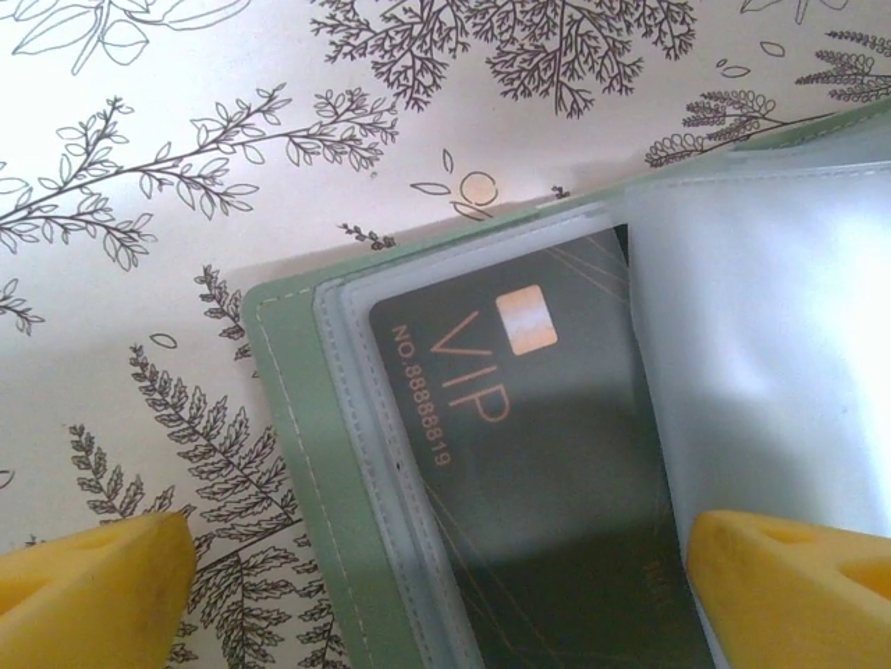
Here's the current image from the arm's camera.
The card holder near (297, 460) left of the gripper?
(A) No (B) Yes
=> (B) Yes
